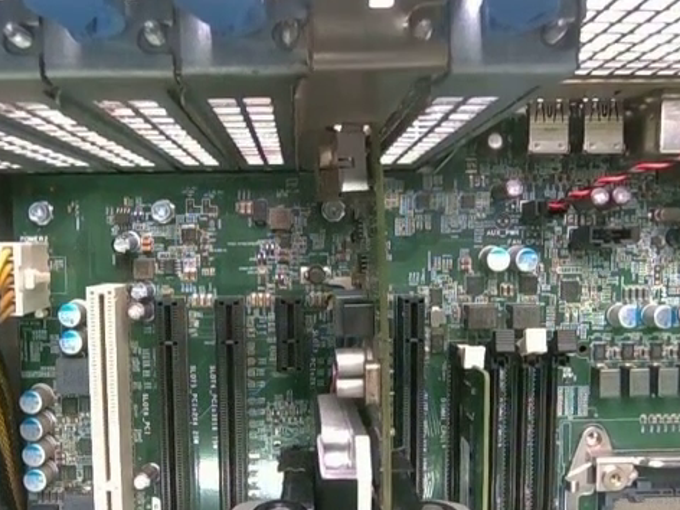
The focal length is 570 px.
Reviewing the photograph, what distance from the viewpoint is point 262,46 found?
8.7 cm

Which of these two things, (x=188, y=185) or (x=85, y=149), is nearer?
(x=85, y=149)

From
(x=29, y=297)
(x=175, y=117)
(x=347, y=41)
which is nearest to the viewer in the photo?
(x=347, y=41)

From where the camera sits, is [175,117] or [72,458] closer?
[175,117]

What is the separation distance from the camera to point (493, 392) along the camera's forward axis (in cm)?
19.9

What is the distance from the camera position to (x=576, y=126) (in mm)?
189

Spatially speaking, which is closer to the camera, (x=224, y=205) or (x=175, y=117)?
(x=175, y=117)

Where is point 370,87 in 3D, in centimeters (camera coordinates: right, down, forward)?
(0.5, -2.8, 9.7)

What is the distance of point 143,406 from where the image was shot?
19.4 centimetres

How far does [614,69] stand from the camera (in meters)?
0.161

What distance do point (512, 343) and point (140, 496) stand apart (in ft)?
0.452

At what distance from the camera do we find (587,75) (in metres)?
0.165

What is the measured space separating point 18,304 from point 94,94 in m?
0.102

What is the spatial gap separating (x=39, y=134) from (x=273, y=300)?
0.306ft

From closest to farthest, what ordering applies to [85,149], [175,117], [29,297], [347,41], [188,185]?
[347,41], [175,117], [85,149], [29,297], [188,185]

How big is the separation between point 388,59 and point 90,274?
5.69 inches

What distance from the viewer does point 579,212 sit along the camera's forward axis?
0.202 metres

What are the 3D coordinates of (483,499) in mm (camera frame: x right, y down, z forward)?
(45, 78, 178)

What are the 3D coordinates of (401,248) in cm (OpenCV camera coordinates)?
(2.1, -0.2, 19.9)

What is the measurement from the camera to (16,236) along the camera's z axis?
192 mm

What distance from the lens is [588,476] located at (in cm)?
20.2

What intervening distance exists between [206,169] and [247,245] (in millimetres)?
29
